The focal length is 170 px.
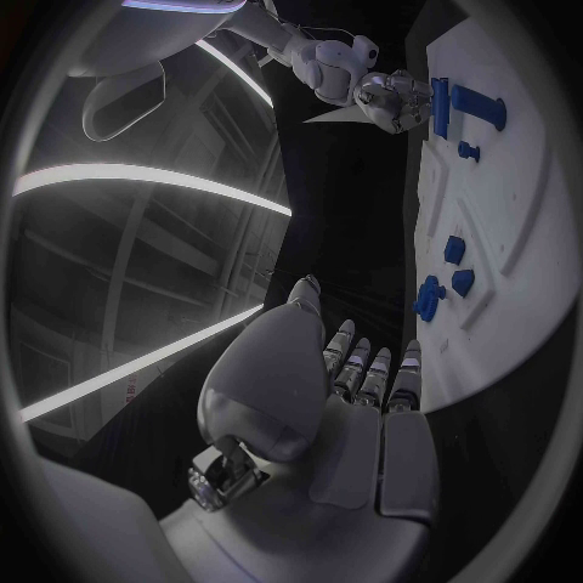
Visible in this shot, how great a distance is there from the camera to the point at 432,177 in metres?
0.151

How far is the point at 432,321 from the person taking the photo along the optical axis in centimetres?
15.7
